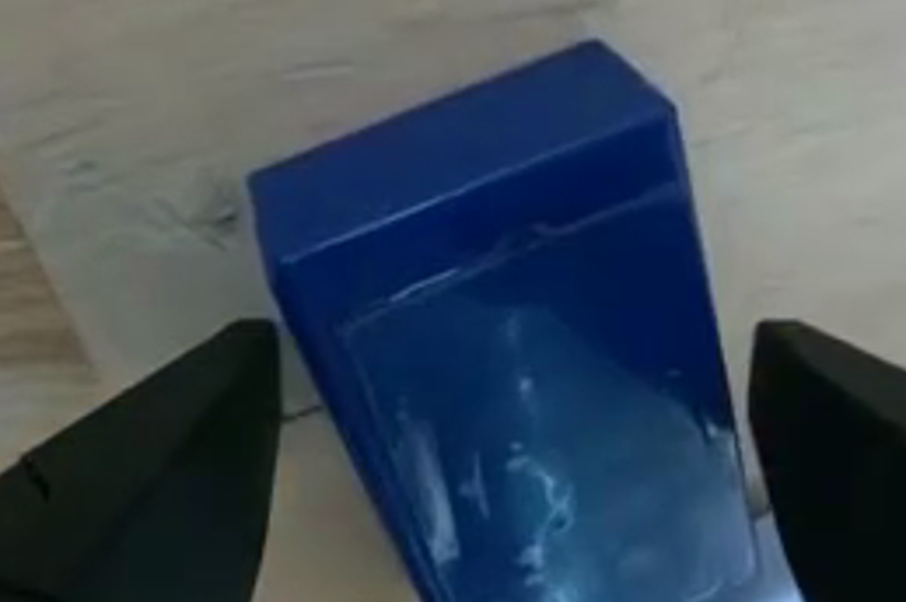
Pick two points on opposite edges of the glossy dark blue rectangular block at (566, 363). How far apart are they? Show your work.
Actual size: about 3.3 cm
Edge pixels: (349, 450), (710, 307)
Apparent size = sqrt((710 - 349)^2 + (450 - 307)^2) = 388 px
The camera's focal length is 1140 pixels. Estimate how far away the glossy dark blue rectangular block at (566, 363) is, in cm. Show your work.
Distance from the camera = focal length * actual size / apparent size = 1140 * 3.3 / 388 = 9.7 cm
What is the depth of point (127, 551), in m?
0.066
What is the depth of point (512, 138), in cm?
8.9
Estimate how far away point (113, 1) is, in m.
0.086
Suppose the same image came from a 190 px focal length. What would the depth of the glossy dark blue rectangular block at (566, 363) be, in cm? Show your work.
Distance from the camera = focal length * actual size / apparent size = 190 * 3.3 / 388 = 1.6 cm
